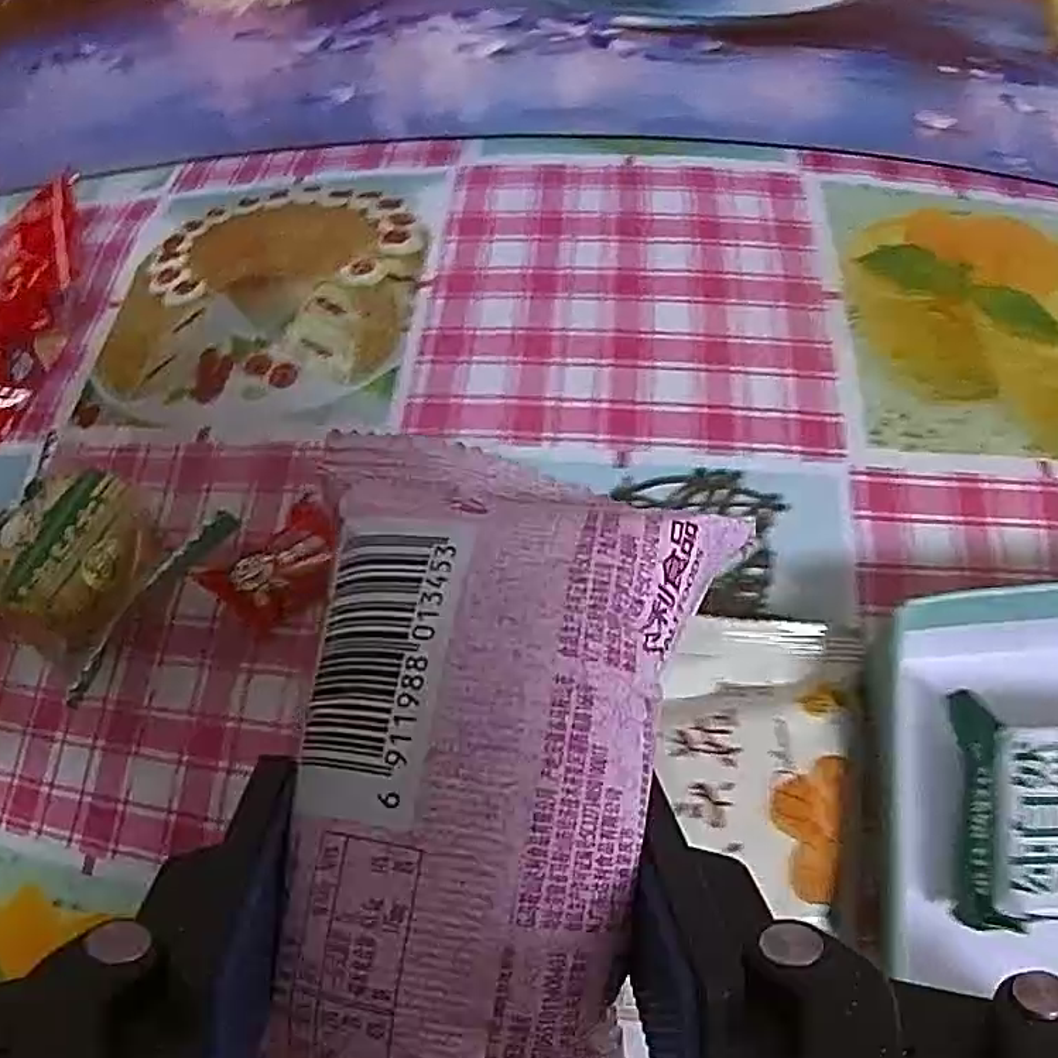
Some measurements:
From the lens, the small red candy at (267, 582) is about 8 inches away.
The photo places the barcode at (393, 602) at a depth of 4 inches.
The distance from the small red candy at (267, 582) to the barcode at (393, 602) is 4 inches.
